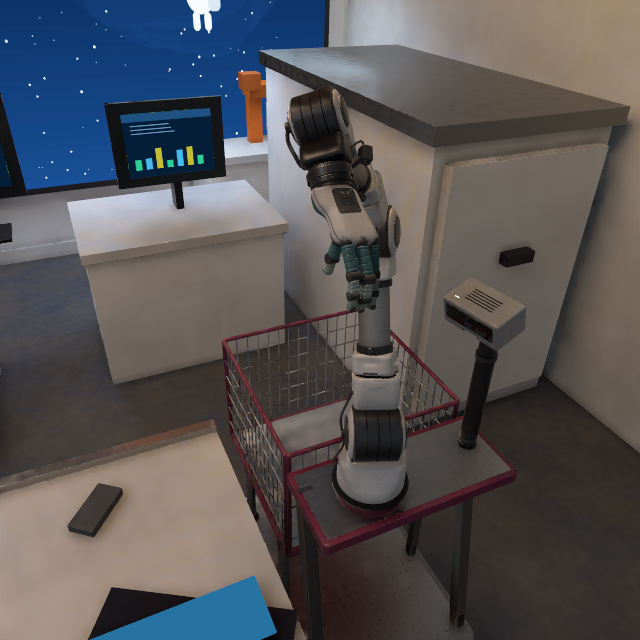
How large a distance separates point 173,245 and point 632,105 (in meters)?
2.04

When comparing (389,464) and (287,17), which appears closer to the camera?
(389,464)

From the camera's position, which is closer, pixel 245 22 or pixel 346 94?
pixel 346 94

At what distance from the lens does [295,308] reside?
142.08 inches

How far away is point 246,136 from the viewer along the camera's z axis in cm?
415.5

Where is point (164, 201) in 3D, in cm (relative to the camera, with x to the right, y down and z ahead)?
(-83.6, -63.7, 307.3)

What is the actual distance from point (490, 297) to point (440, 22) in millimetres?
2655

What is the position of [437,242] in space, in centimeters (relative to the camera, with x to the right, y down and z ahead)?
(44.6, -29.4, 216.9)

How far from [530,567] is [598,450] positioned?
2.566 feet

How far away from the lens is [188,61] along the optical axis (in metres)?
3.74

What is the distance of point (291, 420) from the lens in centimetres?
200.6

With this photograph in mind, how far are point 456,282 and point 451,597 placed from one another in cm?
114.5

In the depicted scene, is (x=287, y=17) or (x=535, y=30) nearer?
(x=535, y=30)

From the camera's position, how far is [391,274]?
44.71 inches

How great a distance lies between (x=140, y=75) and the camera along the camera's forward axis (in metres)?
3.66

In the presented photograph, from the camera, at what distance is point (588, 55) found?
2.43m

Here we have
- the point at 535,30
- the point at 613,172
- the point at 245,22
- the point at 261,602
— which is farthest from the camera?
the point at 245,22

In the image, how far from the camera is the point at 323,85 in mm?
2585

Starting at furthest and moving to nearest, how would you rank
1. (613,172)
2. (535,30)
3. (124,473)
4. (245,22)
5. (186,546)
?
(245,22) > (535,30) > (613,172) > (124,473) > (186,546)

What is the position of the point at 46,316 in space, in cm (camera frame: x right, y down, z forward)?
(-166.0, -2.1, 346.8)

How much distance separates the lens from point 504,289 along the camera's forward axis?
2432 mm

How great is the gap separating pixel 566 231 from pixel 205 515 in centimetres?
191.1

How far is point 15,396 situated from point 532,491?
2.48 m
